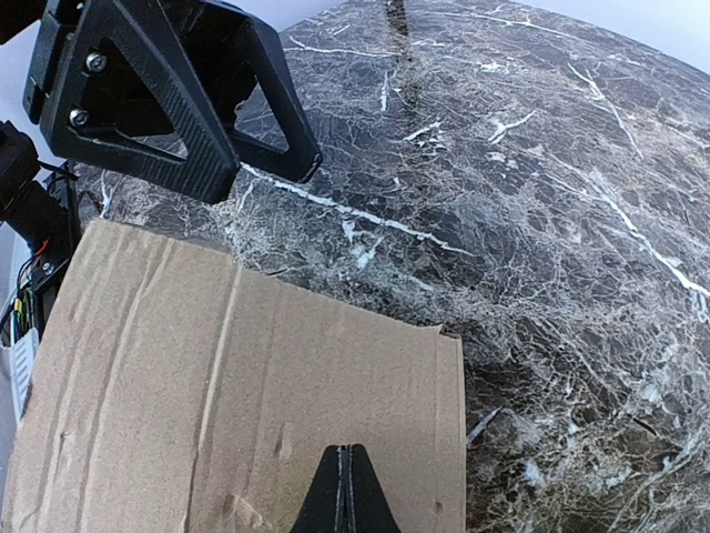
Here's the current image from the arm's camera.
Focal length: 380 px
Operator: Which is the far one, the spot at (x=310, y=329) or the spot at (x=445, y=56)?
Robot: The spot at (x=445, y=56)
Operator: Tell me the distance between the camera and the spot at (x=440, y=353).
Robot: Approx. 135mm
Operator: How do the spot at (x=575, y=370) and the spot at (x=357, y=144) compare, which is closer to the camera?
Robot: The spot at (x=575, y=370)
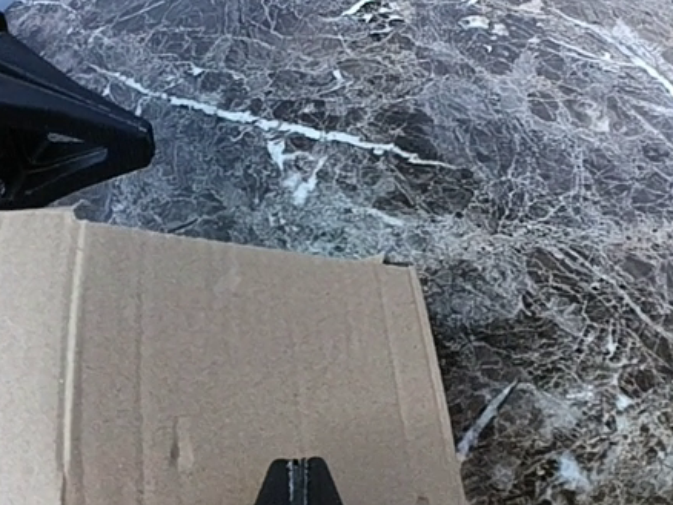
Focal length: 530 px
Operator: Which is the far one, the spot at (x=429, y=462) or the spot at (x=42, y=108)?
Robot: The spot at (x=42, y=108)
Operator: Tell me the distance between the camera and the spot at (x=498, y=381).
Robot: Approx. 180mm
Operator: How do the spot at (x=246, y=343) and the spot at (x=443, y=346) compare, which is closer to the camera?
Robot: The spot at (x=246, y=343)
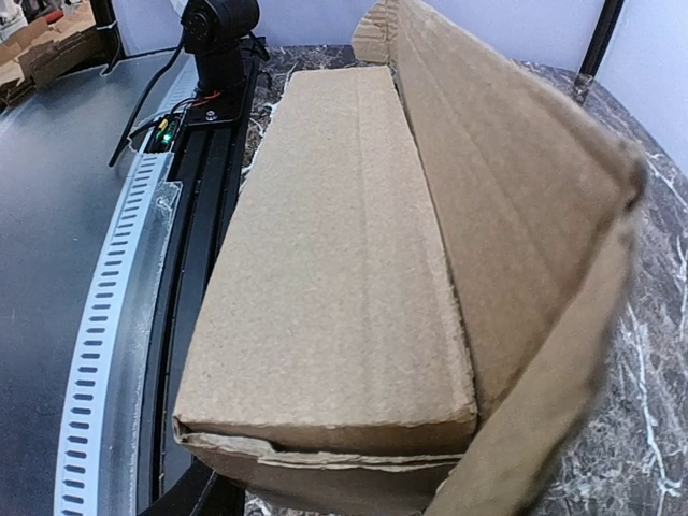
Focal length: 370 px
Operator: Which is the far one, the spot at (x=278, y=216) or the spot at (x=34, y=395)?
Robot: The spot at (x=34, y=395)
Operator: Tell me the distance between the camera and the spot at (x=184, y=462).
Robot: Approx. 197mm
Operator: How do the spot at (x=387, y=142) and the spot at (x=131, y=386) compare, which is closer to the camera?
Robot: The spot at (x=387, y=142)
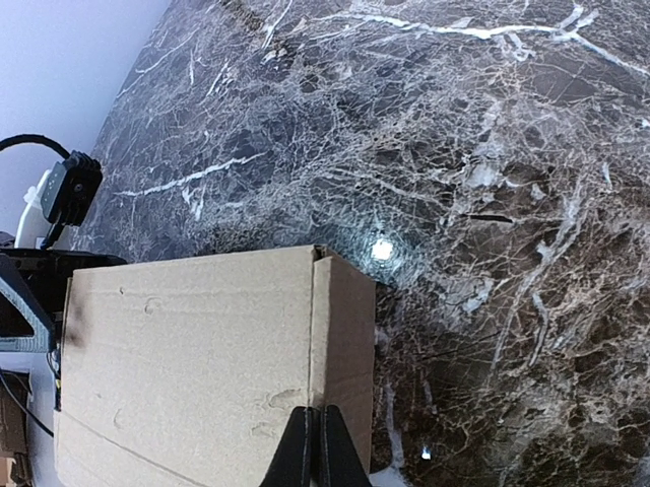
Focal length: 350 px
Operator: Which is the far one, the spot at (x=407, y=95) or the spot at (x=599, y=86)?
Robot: The spot at (x=407, y=95)
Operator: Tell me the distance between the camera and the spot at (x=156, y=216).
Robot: Approx. 290mm
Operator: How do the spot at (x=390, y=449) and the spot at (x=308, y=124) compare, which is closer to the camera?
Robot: The spot at (x=390, y=449)
